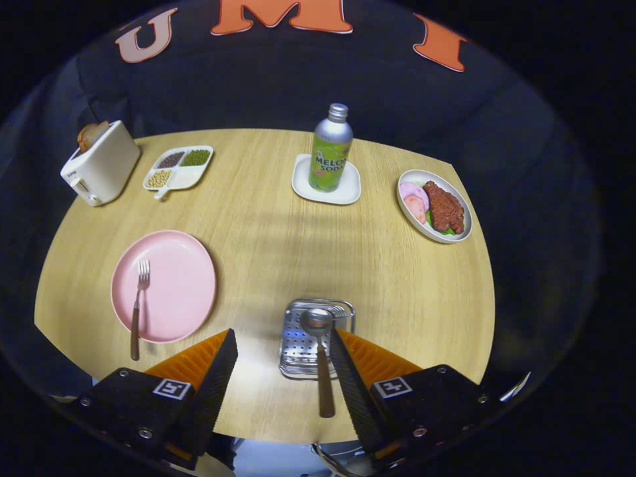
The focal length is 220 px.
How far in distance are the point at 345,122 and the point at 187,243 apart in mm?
327

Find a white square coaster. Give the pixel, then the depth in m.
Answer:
[350, 187], 0.421 m

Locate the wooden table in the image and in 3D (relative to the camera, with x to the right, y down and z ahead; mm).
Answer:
(265,245), at (-84, 13, 341)

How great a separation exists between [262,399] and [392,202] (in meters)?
0.457

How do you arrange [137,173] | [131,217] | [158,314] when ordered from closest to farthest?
1. [158,314]
2. [131,217]
3. [137,173]

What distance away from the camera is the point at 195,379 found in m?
0.068

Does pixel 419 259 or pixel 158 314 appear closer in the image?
pixel 158 314

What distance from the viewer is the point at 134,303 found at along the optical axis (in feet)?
0.793

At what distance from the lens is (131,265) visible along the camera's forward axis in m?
0.268

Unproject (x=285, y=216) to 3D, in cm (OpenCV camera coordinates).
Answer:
(-5.5, -4.4, 37.2)

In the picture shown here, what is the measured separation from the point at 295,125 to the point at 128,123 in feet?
2.358

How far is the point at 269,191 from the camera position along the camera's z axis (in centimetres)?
39.5

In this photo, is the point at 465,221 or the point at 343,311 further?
the point at 465,221

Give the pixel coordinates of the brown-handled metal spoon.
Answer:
(320, 358)

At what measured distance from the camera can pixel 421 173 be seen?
44.3 centimetres

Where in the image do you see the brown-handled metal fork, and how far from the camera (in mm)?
(135, 328), 198 mm

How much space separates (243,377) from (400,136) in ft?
2.508

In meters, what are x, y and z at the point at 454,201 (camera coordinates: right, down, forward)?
(0.312, -0.096, 0.412)

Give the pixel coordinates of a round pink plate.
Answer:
(179, 291)

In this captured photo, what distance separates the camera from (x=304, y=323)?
0.269 metres

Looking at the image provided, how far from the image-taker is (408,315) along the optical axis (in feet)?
1.011

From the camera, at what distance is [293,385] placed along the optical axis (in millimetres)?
238
